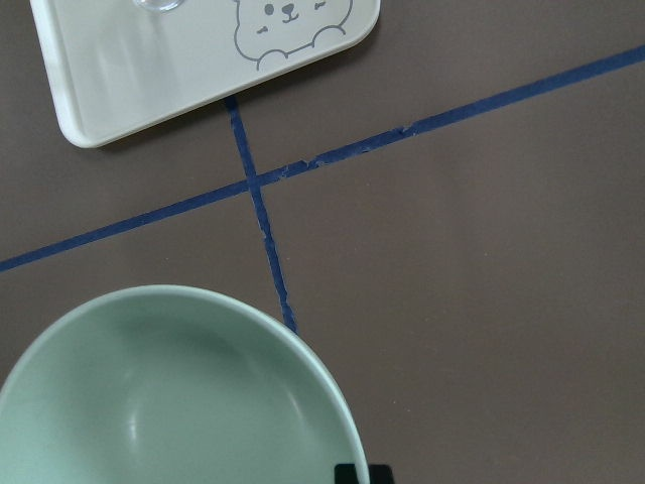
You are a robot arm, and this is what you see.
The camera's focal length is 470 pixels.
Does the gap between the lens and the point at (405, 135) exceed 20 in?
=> no
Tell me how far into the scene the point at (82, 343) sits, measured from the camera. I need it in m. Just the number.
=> 0.181
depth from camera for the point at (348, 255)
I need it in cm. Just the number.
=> 37.3
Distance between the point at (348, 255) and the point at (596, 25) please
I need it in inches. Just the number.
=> 9.4
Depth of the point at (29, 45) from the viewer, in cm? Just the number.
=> 45.7
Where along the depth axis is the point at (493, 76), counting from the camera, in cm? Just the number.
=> 33.9
